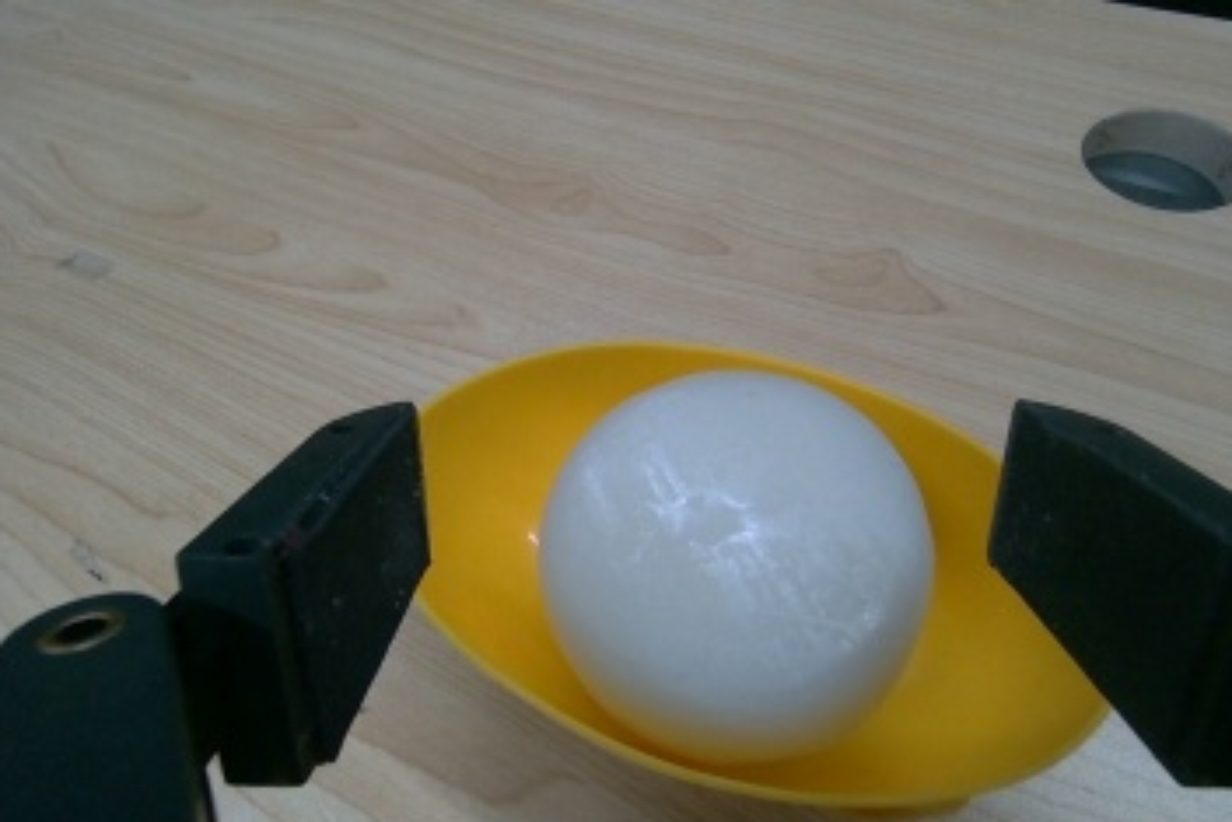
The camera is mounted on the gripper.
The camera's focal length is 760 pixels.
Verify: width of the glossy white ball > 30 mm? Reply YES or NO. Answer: YES
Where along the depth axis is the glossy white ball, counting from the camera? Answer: 120 mm
